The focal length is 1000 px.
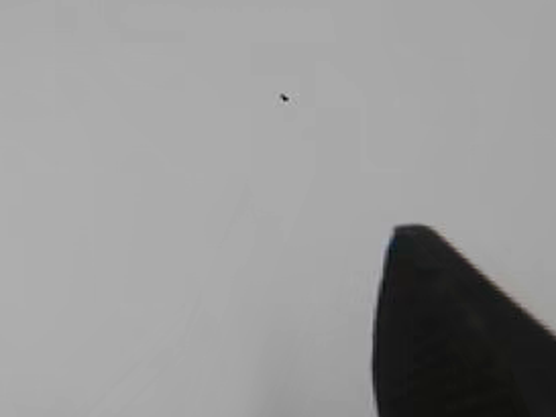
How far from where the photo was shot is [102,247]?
1.074 ft

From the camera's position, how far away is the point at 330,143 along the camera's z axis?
0.35 m

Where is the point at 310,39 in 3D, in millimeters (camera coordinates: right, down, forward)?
(12, -62, 367)

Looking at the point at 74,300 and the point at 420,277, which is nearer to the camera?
the point at 420,277

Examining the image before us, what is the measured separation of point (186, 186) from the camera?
0.34 meters

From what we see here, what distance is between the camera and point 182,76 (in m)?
0.35

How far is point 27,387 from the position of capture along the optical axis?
0.31m

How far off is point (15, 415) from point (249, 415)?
71 mm

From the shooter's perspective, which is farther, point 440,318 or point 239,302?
point 239,302

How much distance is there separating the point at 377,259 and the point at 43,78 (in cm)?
13.2

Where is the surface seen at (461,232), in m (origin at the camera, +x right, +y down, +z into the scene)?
(0.061, 0.008, 0.346)

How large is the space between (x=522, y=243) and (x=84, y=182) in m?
0.15

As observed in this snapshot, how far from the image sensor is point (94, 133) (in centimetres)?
34.2

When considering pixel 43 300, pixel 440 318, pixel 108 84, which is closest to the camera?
pixel 440 318

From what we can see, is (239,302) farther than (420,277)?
Yes

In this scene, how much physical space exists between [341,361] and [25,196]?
0.12m

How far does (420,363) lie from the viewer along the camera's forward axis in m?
0.11

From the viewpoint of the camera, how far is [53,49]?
0.35 meters

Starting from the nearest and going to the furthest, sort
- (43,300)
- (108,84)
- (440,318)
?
(440,318) < (43,300) < (108,84)

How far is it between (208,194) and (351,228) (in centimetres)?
4.9

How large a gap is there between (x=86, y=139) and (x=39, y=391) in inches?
3.39

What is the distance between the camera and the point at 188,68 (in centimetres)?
35.7

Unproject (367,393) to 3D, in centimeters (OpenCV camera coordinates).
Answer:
(2.7, 5.7, 32.2)
